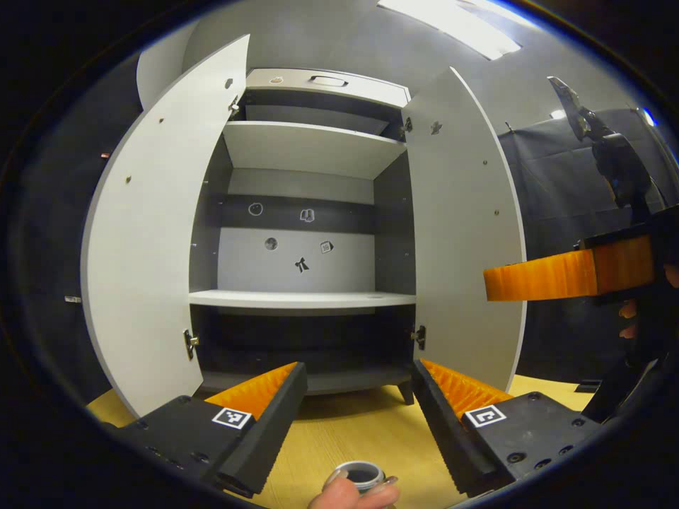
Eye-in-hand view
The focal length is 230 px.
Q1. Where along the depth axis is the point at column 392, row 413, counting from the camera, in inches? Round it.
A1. ~16 in

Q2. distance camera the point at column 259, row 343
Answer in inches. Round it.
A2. ~24 in

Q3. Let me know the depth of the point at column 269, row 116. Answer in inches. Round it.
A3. ~23 in

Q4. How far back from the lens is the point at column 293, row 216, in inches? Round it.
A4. ~27 in

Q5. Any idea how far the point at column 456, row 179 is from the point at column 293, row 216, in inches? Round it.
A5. ~19 in

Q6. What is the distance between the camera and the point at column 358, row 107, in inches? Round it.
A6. ~22 in

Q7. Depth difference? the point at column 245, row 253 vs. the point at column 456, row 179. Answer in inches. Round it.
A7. ~11 in

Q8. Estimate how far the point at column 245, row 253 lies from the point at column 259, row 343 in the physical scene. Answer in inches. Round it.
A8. ~12 in

